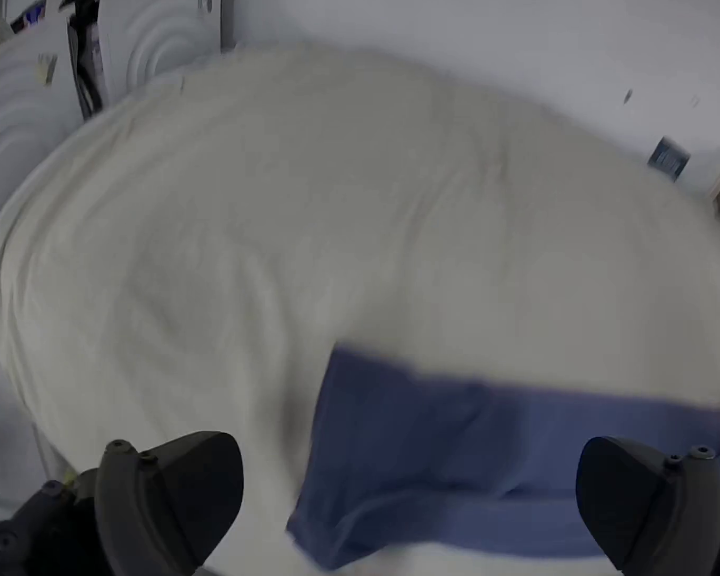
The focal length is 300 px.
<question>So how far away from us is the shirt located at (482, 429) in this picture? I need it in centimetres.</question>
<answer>19.8 cm</answer>
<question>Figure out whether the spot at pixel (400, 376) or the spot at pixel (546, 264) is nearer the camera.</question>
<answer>the spot at pixel (400, 376)</answer>
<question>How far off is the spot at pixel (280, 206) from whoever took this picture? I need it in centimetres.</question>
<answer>31.3 cm</answer>
